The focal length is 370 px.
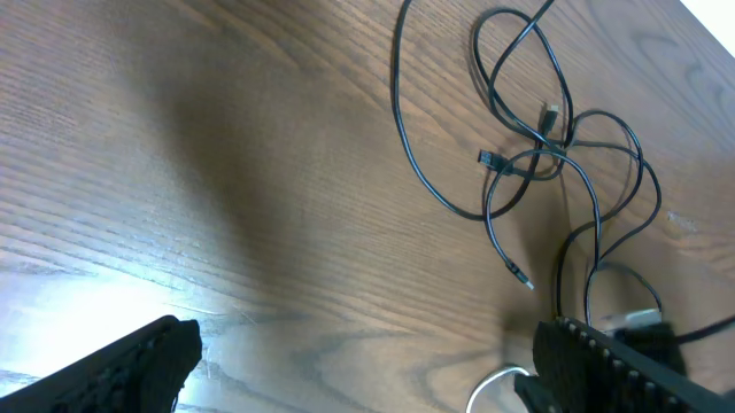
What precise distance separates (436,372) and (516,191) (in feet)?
0.653

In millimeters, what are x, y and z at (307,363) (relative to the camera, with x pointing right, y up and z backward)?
(-49, -122, -291)

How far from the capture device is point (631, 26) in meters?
0.481

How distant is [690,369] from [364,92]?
64.4 cm

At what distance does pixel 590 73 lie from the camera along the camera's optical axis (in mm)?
445

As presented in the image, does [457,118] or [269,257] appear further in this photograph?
[457,118]

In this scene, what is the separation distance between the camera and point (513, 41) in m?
0.386

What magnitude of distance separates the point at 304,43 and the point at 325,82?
3.3cm

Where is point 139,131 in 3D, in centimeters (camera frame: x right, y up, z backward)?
(-15.0, 4.9, -24.0)

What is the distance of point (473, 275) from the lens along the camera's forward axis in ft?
1.203

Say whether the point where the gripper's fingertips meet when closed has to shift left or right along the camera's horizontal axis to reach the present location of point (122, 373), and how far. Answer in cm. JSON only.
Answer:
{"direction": "left", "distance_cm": 4.3}

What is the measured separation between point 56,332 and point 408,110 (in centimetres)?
29.5

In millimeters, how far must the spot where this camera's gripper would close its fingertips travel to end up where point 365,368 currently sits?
242

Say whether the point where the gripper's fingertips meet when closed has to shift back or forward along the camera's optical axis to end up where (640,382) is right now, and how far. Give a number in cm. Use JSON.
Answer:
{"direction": "back", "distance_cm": 3.2}

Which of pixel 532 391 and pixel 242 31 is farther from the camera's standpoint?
pixel 532 391

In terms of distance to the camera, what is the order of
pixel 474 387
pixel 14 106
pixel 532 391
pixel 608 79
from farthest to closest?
1. pixel 608 79
2. pixel 474 387
3. pixel 532 391
4. pixel 14 106

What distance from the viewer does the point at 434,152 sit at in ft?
1.128

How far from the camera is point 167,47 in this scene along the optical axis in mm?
247

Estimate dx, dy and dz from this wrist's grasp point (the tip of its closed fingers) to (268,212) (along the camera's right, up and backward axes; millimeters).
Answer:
(-75, 30, -182)

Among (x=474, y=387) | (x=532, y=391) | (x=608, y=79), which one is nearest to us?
(x=532, y=391)

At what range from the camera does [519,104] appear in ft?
1.285

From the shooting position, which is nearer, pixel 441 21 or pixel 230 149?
pixel 230 149

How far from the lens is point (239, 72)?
0.268m

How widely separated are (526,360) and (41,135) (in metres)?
0.457

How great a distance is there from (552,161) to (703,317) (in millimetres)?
414

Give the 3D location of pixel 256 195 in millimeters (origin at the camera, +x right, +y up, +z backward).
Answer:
(-83, 8, -274)

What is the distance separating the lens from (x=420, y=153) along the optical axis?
337 mm
